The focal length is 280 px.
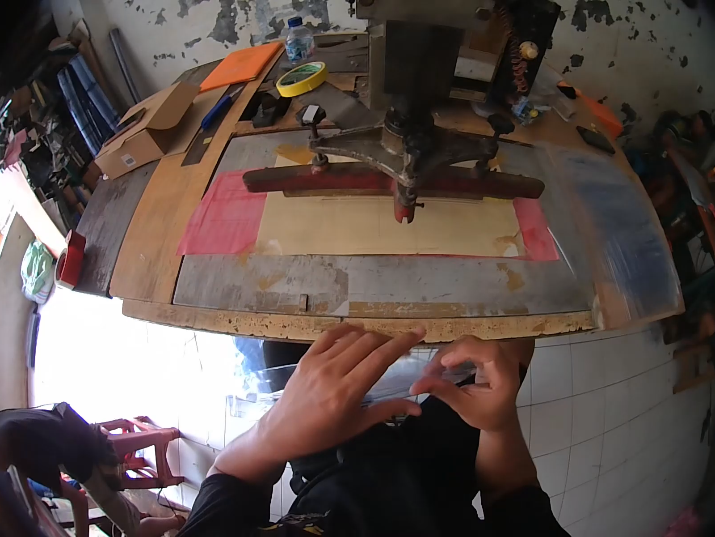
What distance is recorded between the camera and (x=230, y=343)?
1.163 m

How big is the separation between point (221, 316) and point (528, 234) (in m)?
0.527

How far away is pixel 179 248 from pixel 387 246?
14.84 inches

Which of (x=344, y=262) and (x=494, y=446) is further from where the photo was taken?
(x=344, y=262)

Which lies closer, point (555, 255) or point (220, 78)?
point (555, 255)

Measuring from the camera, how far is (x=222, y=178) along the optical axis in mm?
495

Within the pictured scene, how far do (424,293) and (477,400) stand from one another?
0.602ft

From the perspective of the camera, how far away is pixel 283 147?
518 mm

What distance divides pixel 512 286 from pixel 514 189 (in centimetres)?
15.6

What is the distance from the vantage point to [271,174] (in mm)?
389

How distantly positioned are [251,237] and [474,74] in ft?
1.736

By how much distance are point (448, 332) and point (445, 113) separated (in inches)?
20.48

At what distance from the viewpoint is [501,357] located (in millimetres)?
199

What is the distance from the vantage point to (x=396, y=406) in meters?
0.236

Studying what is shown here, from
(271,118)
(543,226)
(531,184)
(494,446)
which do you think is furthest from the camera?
(271,118)

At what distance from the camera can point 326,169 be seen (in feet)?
1.251

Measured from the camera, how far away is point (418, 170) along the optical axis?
0.957ft

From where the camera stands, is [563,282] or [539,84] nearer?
[563,282]

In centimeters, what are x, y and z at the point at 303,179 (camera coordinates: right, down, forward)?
(-8.0, -13.1, 38.8)

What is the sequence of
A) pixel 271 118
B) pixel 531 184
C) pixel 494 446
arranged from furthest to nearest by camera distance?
pixel 271 118 > pixel 531 184 > pixel 494 446

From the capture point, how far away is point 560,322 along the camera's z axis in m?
0.356

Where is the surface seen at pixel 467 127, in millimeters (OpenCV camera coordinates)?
(251, -328, 540)

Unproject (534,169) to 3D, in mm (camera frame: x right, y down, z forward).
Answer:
(379, -214, 477)
